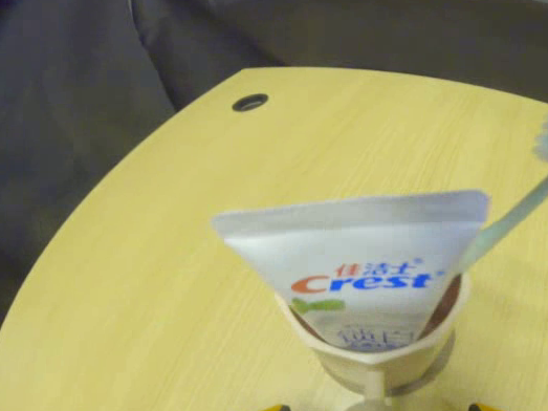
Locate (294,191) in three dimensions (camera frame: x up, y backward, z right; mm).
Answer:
(15, -324, 19)

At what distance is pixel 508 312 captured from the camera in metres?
0.176

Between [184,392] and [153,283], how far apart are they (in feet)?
0.398

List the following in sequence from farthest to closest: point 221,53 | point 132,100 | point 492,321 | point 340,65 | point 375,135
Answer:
1. point 132,100
2. point 221,53
3. point 340,65
4. point 375,135
5. point 492,321

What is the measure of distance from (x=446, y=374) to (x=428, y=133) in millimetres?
273

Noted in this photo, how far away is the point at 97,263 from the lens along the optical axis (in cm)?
36.2

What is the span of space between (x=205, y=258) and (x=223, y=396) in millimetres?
136

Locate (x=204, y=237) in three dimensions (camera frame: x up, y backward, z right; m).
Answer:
(-0.030, -0.321, -0.065)

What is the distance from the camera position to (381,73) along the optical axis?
0.457 m

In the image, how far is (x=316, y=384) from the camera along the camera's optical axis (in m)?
0.190

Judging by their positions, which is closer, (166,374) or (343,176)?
(166,374)

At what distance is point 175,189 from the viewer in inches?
15.70

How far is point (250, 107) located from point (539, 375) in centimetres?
48.2

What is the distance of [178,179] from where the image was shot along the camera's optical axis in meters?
0.411

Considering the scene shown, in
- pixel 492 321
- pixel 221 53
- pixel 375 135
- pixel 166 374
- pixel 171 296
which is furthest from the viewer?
pixel 221 53

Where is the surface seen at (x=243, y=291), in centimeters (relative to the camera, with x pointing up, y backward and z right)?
(-7.4, -26.1, -2.5)

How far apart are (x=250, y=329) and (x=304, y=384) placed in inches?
2.42

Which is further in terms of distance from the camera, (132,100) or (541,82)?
(132,100)

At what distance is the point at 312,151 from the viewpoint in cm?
36.3

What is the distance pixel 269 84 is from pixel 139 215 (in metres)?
0.303

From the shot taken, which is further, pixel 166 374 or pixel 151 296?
pixel 151 296

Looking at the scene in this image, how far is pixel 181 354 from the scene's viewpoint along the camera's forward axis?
0.241m

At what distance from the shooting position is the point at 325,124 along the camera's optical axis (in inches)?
15.61
